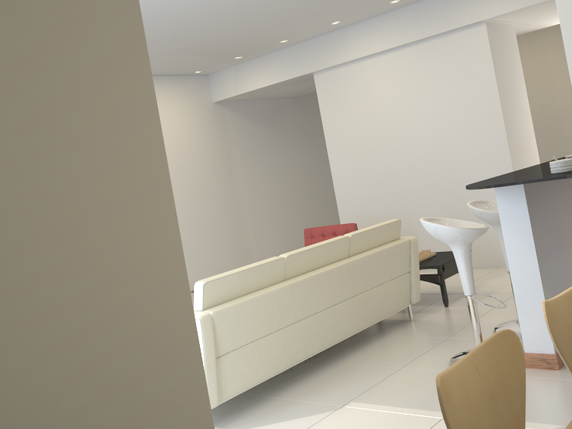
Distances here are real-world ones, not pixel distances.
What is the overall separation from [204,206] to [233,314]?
568 cm

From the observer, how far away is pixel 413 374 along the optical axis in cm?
460

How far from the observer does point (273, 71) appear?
925 centimetres

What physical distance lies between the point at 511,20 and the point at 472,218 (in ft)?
7.62

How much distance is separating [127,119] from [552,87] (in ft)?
31.6

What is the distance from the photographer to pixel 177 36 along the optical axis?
23.8 ft

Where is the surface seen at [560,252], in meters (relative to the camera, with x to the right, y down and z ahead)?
(1.82, 0.25, 4.45)

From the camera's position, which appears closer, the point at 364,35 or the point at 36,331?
the point at 36,331

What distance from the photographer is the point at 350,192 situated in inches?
348

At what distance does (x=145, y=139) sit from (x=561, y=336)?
1.54m

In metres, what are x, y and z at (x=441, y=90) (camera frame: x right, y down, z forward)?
(1.82, -1.45, 7.74)

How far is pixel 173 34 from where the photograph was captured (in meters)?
7.12

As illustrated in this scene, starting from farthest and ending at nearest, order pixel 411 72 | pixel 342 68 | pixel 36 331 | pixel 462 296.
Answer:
pixel 342 68 → pixel 411 72 → pixel 462 296 → pixel 36 331

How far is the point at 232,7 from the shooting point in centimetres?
644

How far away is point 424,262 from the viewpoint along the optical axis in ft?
21.0

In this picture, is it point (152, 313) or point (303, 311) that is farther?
point (303, 311)

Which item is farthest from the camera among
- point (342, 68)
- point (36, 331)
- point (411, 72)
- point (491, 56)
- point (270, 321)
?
point (342, 68)

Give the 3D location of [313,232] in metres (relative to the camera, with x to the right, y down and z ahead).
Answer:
(0.32, 0.20, 7.76)

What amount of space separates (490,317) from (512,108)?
2.89 meters

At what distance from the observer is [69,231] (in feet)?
5.80

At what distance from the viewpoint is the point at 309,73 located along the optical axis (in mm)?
8887

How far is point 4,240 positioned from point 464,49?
671 cm

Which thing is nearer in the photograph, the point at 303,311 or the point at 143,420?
the point at 143,420
